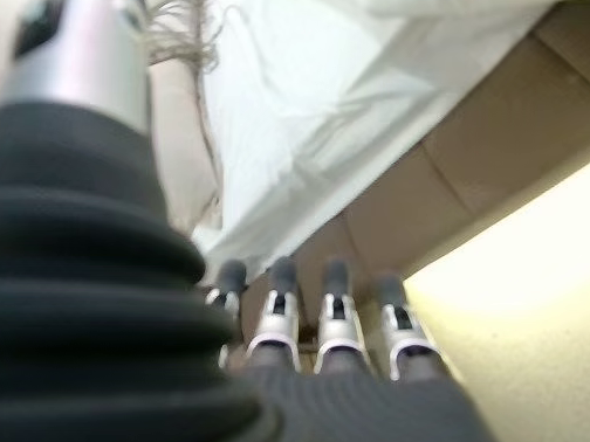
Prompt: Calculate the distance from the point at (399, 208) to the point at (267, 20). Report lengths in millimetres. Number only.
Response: 467

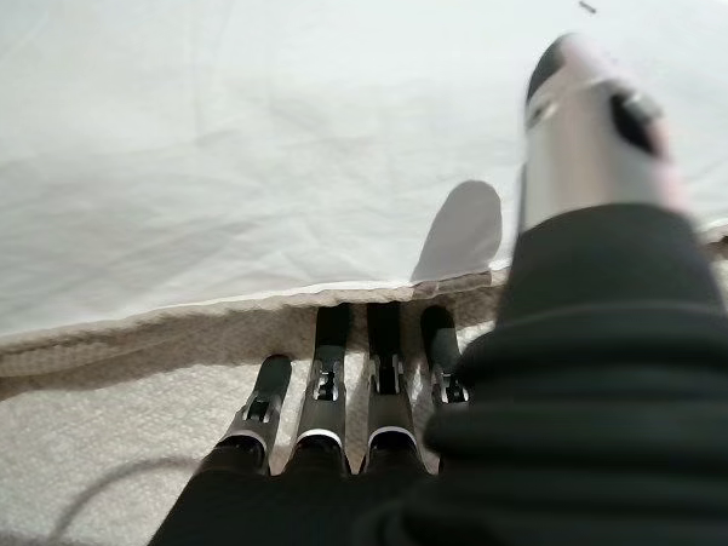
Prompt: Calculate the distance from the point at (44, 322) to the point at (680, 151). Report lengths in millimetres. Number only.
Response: 209

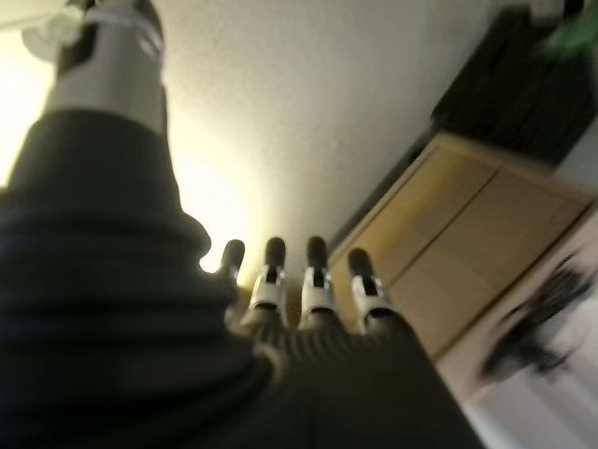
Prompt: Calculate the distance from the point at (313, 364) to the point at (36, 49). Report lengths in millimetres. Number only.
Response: 550

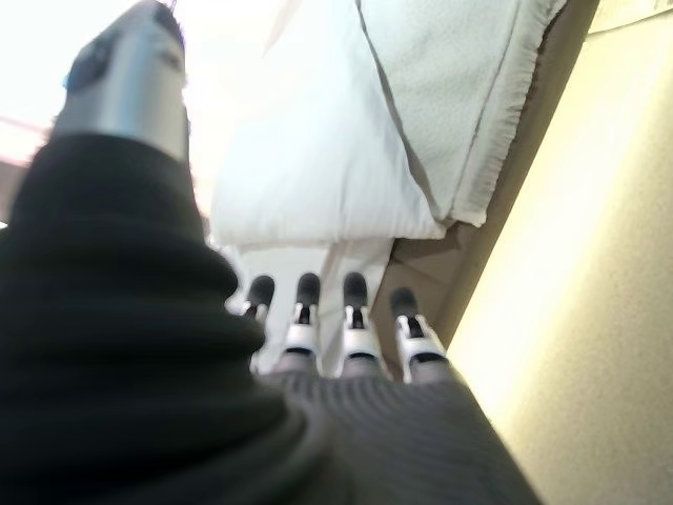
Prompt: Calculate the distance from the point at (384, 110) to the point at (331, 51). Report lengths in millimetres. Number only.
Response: 225

